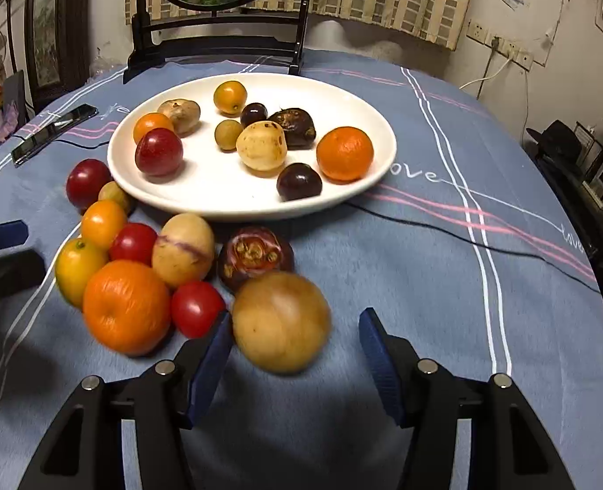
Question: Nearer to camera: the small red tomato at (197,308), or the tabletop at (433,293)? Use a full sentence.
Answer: Out of the small red tomato at (197,308) and the tabletop at (433,293), closest to the camera is the small red tomato.

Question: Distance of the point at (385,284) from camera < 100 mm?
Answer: nope

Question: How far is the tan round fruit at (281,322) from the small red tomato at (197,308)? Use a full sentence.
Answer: The actual distance between the tan round fruit at (281,322) and the small red tomato at (197,308) is close to 39 mm.

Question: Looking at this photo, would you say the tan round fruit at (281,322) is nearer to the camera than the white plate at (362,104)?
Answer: yep

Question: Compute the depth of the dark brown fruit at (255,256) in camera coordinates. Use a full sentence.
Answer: Relative to the camera, the dark brown fruit at (255,256) sits at a depth of 137 mm.

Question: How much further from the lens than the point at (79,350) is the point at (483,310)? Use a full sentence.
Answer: Relative to the point at (79,350), the point at (483,310) is further back by 42 mm.

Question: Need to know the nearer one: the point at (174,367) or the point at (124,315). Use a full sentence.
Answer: Of the point at (124,315) and the point at (174,367), the one nearer the lens is the point at (174,367).

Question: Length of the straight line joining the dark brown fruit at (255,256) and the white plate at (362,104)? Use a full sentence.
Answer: The 3D distance between the dark brown fruit at (255,256) and the white plate at (362,104) comes to 214 mm.

